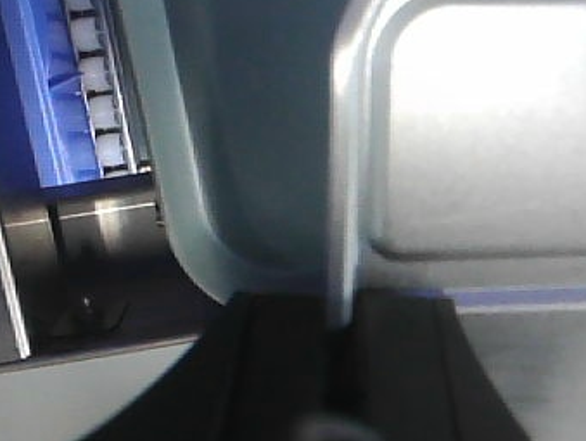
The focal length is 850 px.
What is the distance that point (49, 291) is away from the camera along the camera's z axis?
0.27 meters

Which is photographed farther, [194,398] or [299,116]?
[299,116]

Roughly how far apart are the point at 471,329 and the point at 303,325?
4.6cm

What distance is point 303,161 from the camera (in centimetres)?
24.4

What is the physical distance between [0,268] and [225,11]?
99mm

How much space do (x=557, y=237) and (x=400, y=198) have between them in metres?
0.03

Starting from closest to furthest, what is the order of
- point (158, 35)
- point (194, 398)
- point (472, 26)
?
point (194, 398), point (472, 26), point (158, 35)

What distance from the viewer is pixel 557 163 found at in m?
0.14

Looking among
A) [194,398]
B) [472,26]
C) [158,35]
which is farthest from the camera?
[158,35]

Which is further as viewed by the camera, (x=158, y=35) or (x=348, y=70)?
(x=158, y=35)

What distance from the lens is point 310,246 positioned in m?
0.24

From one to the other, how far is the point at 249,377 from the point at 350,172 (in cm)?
3.8

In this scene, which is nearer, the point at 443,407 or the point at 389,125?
the point at 443,407

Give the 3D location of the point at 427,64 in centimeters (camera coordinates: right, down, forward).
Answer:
(2.1, -2.4, 13.2)

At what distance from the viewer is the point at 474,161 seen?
13.6 cm

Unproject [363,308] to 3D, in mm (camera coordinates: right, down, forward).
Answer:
(9, 11, 110)

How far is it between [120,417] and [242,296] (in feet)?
0.10

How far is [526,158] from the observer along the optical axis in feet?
0.45

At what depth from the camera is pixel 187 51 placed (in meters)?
0.24

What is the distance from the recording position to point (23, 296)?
26.2cm

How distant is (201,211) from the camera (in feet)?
0.78

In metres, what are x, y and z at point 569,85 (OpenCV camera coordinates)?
(0.044, -0.021, 0.134)

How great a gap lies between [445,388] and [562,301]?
5.9cm
